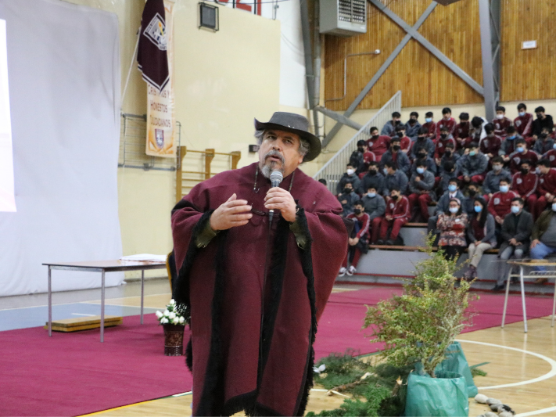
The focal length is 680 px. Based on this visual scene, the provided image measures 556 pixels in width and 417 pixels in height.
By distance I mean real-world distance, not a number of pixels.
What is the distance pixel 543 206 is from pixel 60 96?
25.2 feet

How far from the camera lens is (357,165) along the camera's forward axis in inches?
559

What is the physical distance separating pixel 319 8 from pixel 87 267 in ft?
38.9

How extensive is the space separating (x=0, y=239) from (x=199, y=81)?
5.14 meters

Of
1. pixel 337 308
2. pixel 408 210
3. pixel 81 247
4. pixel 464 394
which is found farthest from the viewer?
pixel 408 210

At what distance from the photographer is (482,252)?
11027mm

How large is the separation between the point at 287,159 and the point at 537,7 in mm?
13026

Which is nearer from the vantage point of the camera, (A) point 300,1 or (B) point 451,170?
(B) point 451,170

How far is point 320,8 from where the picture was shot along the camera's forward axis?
16.2m

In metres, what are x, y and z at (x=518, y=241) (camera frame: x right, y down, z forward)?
(3.70, 0.51, 10.50)

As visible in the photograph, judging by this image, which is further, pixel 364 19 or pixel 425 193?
pixel 364 19

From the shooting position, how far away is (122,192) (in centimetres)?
1152

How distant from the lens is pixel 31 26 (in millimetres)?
9781

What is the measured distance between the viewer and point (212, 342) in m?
2.49

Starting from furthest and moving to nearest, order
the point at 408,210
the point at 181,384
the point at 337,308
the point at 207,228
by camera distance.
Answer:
the point at 408,210, the point at 337,308, the point at 181,384, the point at 207,228

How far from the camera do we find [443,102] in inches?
597

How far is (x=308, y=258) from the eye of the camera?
2.57 m

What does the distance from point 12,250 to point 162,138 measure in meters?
3.45

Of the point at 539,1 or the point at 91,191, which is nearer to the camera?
the point at 91,191

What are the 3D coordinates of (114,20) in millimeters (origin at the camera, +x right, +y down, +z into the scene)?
(-2618, -3007, 10960)

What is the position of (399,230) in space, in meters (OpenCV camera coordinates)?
(2.19, 0.40, 12.34)

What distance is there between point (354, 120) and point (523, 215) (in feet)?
22.1

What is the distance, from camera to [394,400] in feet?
11.8
